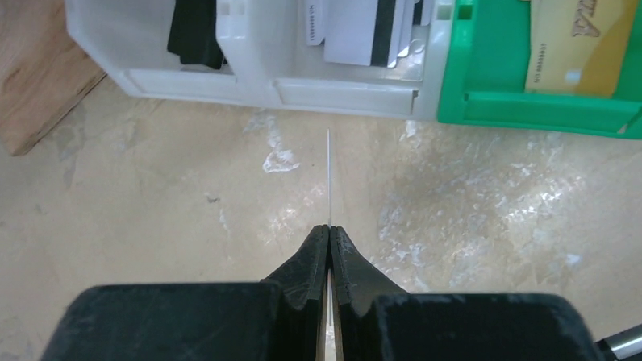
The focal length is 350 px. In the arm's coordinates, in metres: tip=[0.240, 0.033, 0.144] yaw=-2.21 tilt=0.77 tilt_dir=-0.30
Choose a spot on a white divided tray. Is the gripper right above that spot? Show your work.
White divided tray: at (277, 75)
Spot straight below the gripper: (384, 193)
Error right in the picture ≈ -0.067 m
Error up in the picture ≈ 0.086 m
Picture right, in the arm's axes = (cos(yaw), sin(yaw)) = (cos(-2.21), sin(-2.21)) = (-0.597, -0.803)
Picture up, in the arm's axes = (-sin(yaw), cos(yaw)) = (0.803, -0.597)
Move = error right · picture right + error up · picture up = -0.067 · (-0.597, -0.803) + 0.086 · (0.803, -0.597) = (0.109, 0.002) m
Target = tip + move = (0.240, 0.033) + (0.109, 0.002) = (0.349, 0.035) m
Length of the move = √(0.109² + 0.002²) = 0.109 m
Lined up (within 0.02 m)? 0.109 ≥ 0.02, so no
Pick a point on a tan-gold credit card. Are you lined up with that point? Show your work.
Tan-gold credit card: at (588, 6)
Spot straight below the gripper: (384, 193)
Error right in the picture ≈ 0.126 m
Error up in the picture ≈ 0.125 m
Picture right, in the arm's axes = (cos(yaw), sin(yaw)) = (cos(-2.21), sin(-2.21)) = (-0.597, -0.803)
Picture up, in the arm's axes = (-sin(yaw), cos(yaw)) = (0.803, -0.597)
Move = error right · picture right + error up · picture up = 0.126 · (-0.597, -0.803) + 0.125 · (0.803, -0.597) = (0.025, -0.176) m
Target = tip + move = (0.240, 0.033) + (0.025, -0.176) = (0.265, -0.143) m
Length of the move = √(0.025² + (-0.176)²) = 0.178 m
Lined up (within 0.02 m)? 0.178 ≥ 0.02, so no
